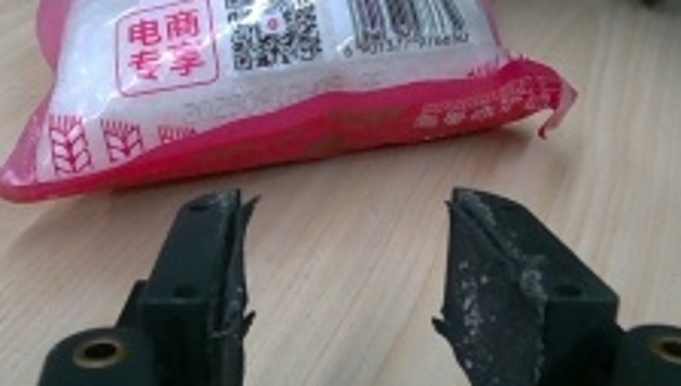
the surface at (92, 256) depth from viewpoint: 15.8 centimeters
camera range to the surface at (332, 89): 16.2 centimeters
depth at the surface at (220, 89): 15.5 centimeters
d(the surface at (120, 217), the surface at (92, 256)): 1.4 centimeters
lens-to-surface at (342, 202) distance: 17.7 centimeters
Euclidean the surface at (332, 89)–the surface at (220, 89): 2.7 centimeters
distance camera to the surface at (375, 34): 16.3 centimeters
